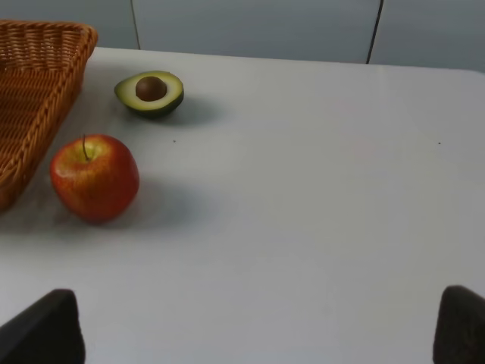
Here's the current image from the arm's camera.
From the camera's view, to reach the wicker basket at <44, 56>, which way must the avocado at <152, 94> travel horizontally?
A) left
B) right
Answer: A) left
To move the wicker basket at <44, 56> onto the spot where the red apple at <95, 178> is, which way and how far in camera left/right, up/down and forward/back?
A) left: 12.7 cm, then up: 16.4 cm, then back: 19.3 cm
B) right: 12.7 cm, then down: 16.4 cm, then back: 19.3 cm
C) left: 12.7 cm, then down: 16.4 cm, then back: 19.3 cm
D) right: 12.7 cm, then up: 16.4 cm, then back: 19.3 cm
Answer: B) right: 12.7 cm, then down: 16.4 cm, then back: 19.3 cm
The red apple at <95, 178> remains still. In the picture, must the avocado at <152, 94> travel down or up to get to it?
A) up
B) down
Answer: B) down
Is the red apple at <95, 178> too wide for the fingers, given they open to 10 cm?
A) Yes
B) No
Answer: B) No
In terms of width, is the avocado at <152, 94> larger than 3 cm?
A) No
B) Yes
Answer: B) Yes
